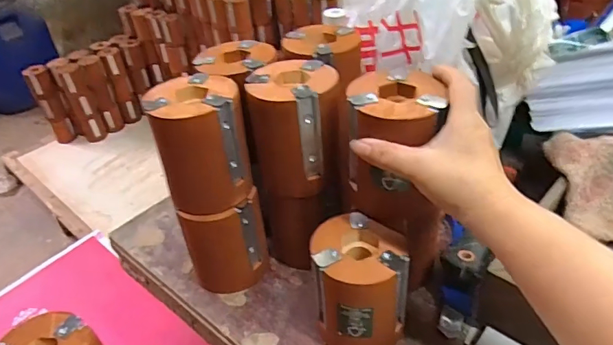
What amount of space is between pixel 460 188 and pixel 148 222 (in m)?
0.404

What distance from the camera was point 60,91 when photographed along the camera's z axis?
1.777m

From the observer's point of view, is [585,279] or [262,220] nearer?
[585,279]

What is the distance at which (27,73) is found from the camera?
5.834 feet

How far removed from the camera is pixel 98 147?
179.1cm

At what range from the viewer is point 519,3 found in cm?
40.0

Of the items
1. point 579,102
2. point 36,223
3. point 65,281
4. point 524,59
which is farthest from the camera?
point 36,223

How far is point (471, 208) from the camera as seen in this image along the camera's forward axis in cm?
30.2

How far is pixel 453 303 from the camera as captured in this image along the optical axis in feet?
1.412

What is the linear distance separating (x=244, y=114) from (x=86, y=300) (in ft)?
1.888

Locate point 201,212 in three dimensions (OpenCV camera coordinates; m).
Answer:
(-0.093, 0.036, 0.419)

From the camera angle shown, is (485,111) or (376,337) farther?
(485,111)

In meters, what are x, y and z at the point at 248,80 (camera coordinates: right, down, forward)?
(-0.050, -0.079, 0.407)

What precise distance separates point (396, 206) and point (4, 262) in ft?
5.436

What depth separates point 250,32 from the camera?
1609mm

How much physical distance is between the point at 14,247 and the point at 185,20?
3.346 ft

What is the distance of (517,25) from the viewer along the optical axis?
413mm

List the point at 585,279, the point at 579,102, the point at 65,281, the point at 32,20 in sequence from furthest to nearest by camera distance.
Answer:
1. the point at 32,20
2. the point at 65,281
3. the point at 579,102
4. the point at 585,279

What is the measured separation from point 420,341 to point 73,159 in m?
1.654

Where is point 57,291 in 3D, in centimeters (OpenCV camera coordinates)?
(-42.9, 20.4, 80.9)

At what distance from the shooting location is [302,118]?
0.387 metres

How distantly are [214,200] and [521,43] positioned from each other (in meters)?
0.308

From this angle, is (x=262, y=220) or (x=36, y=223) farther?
(x=36, y=223)
